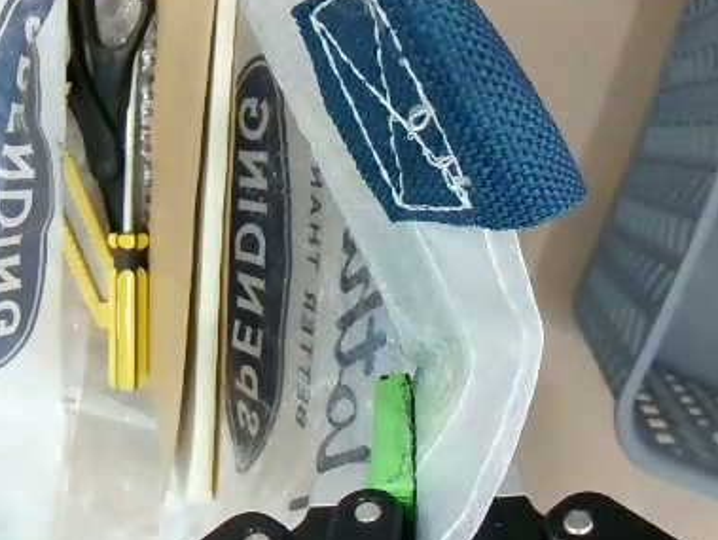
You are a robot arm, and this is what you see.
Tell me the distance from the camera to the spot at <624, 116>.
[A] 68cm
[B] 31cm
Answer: [B]
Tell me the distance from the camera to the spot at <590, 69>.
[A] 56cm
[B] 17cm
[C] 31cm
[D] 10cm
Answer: [C]
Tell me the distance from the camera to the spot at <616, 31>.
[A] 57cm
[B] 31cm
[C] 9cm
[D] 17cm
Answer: [B]
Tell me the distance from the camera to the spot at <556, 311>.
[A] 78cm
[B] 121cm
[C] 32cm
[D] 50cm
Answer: [C]
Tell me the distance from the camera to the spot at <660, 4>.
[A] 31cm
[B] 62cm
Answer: [A]
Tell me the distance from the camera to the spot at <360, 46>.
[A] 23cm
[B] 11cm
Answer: [B]
